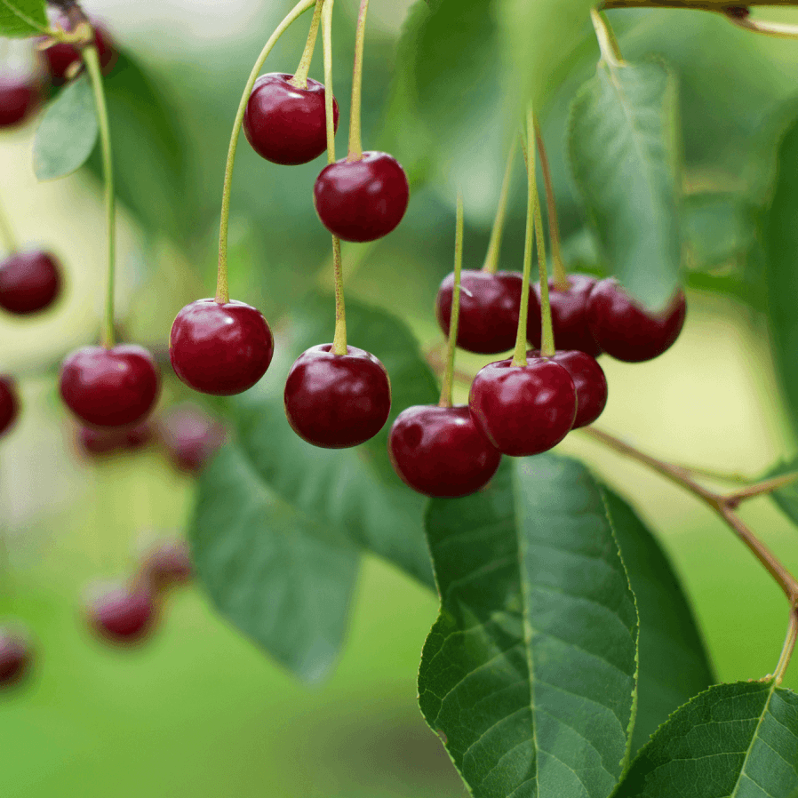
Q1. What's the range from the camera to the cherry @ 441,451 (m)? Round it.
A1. Approximately 0.23 metres.

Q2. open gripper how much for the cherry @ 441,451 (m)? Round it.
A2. Approximately 0.02 metres.

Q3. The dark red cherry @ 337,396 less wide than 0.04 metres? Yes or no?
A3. Yes.

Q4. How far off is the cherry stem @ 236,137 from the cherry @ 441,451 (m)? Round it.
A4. Approximately 0.07 metres.

